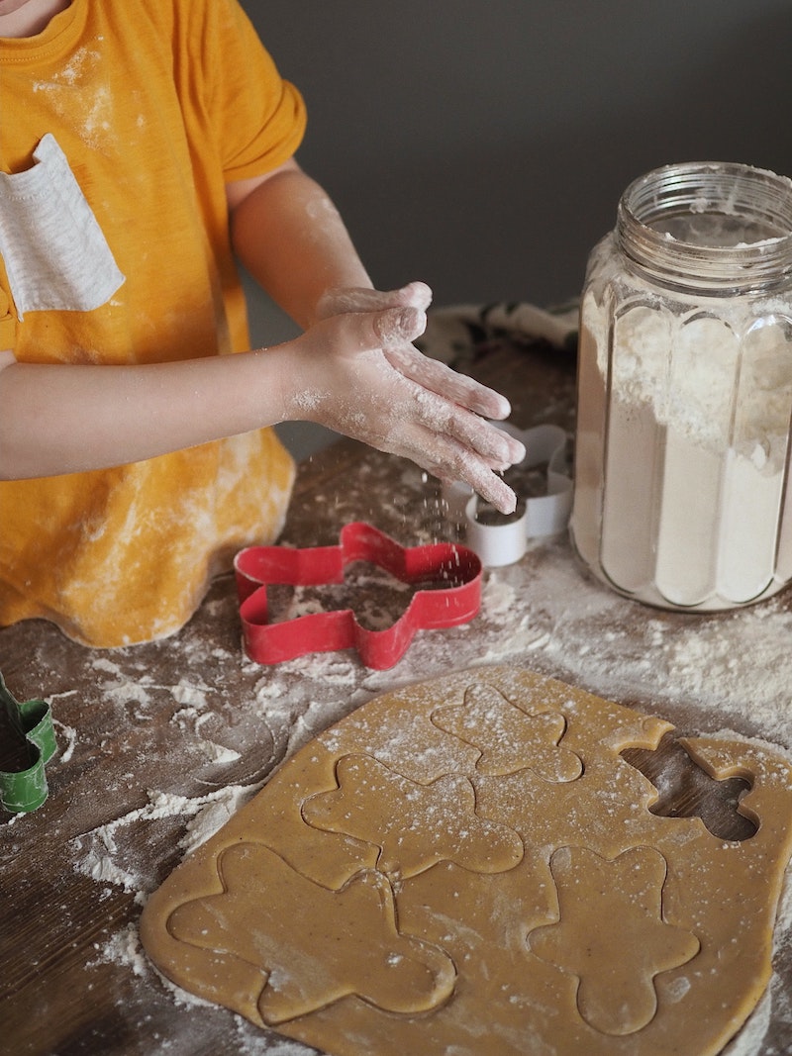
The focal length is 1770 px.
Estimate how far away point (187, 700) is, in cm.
80.8
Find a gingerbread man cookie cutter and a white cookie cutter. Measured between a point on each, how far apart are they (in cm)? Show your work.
Gingerbread man cookie cutter: pixel (345, 619), depth: about 82.3 cm
White cookie cutter: pixel (527, 509), depth: about 89.0 cm
Offset across the image: about 10.4 cm
Depth offset = 89.0 - 82.3 = 6.7 cm
Distance = sqrt(offset across the image^2 + depth offset^2) = sqrt(10.4^2 + 6.7^2) = 12.4 cm
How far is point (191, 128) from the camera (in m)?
0.83
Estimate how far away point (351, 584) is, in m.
0.87
